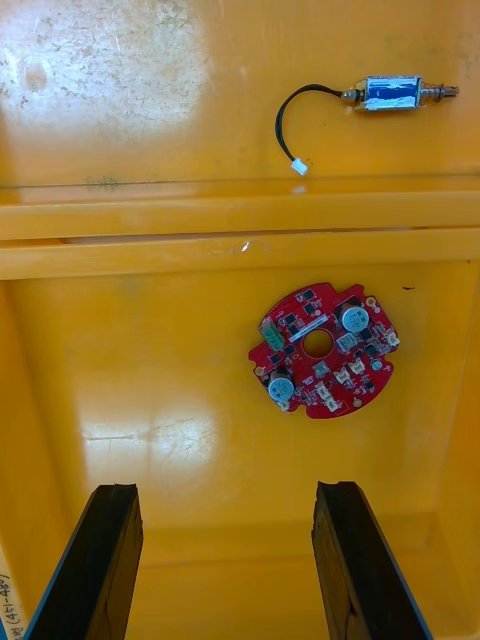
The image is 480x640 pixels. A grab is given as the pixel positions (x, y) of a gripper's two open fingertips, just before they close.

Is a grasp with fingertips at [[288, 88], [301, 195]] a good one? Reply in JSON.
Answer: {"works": true}

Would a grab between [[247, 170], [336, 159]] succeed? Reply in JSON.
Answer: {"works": true}

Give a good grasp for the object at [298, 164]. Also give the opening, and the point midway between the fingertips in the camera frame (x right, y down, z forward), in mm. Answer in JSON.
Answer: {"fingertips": [[279, 96], [298, 190]], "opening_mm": 50, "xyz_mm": [33, -91, 216]}

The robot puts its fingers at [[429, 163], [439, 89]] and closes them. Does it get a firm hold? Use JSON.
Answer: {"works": false, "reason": "slips"}

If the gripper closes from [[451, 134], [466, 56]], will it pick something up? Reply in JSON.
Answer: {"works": false, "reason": "slips"}

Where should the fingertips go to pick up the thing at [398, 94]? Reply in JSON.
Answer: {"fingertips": [[394, 133], [403, 56]]}

